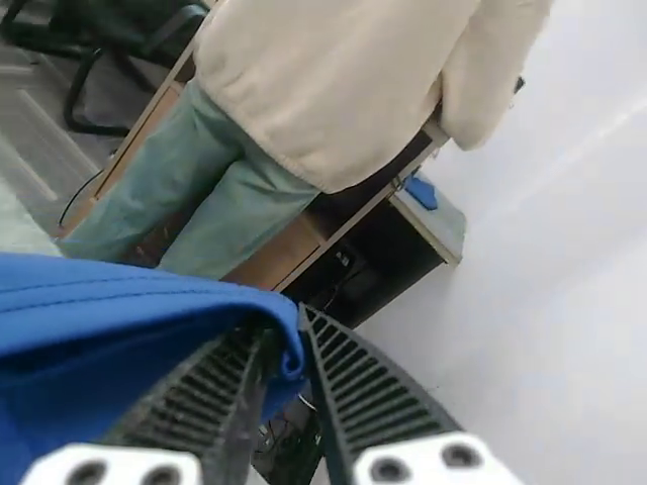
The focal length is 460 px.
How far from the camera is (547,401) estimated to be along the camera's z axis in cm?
100.2

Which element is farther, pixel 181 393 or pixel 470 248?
pixel 470 248

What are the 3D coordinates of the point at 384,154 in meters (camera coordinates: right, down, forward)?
(0.111, -0.141, 0.772)

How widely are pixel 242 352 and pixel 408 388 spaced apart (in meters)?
0.039

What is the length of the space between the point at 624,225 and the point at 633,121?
38.8 centimetres

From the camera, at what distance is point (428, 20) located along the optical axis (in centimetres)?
61.4

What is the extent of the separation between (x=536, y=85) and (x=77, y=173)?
147.4 centimetres

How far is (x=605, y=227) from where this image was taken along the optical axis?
1.230m

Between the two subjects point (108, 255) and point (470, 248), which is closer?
point (108, 255)

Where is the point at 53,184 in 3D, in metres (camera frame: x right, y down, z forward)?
(-0.765, -0.155, 1.330)

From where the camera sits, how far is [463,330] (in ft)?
4.191

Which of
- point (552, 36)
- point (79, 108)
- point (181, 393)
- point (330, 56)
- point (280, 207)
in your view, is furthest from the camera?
point (79, 108)

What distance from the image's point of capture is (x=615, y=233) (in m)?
1.201

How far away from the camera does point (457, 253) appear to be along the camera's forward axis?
125.0 cm

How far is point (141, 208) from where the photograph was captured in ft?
2.881

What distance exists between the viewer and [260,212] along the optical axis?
822mm

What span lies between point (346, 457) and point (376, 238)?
4.434 feet

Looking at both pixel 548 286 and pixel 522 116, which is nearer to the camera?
pixel 548 286

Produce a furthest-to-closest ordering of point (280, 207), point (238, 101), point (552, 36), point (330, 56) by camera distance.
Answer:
point (552, 36), point (280, 207), point (238, 101), point (330, 56)

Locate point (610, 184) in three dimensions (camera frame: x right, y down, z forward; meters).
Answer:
(0.829, -0.152, 1.311)

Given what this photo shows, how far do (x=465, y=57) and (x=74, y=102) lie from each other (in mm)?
1349

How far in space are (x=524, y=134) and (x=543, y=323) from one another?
0.687 m

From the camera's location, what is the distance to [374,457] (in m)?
0.073
